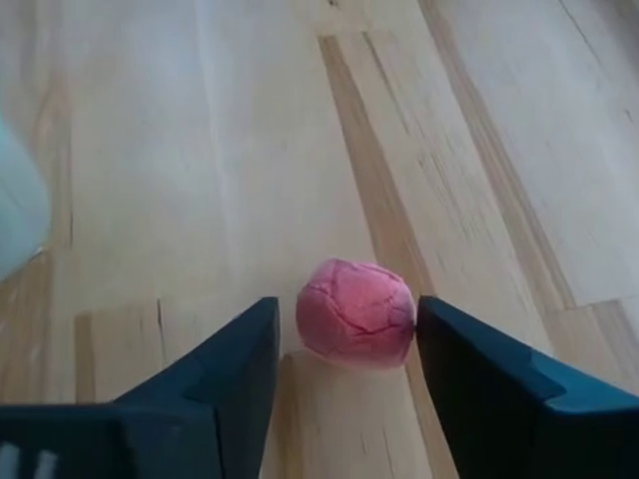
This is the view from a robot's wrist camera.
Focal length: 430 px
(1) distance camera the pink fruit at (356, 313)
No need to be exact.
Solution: The camera is 103 mm from the pink fruit at (356, 313).
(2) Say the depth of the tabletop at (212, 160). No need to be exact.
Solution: Somewhere near 144 mm.
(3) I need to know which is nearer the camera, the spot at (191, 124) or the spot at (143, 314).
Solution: That's the spot at (143, 314).
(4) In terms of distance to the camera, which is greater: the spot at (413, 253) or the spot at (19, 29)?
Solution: That's the spot at (19, 29).
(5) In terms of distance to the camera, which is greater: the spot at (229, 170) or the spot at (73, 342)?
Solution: The spot at (229, 170) is the farther one.
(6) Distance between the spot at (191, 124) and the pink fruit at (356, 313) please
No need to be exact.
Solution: About 91 mm, straight-line.
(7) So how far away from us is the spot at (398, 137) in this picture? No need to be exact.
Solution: Looks like 152 mm.
